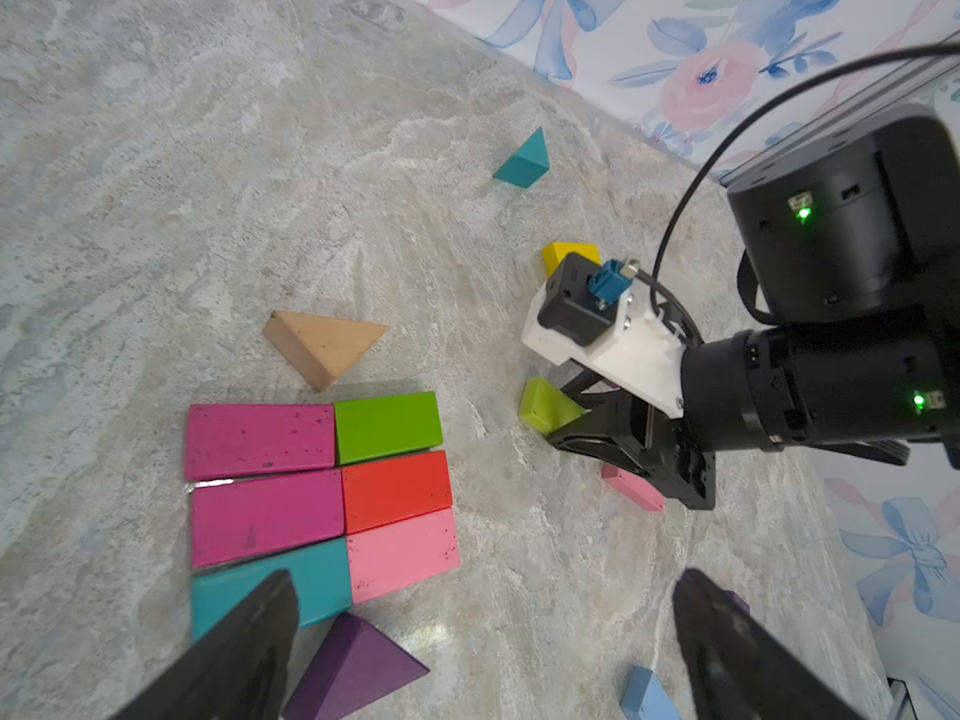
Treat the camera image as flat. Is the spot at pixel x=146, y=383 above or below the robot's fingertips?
The spot at pixel x=146, y=383 appears above the robot's fingertips in the camera image.

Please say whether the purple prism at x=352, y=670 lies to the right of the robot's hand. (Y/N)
N

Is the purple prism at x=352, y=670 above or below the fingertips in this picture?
In the picture, the purple prism at x=352, y=670 is below the fingertips.

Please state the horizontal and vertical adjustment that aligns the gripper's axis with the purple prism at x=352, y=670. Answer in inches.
It's 2.2 in left and 4.1 in down in the gripper's frame.

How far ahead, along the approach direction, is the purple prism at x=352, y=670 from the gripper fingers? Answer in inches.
Still 1.5 in.

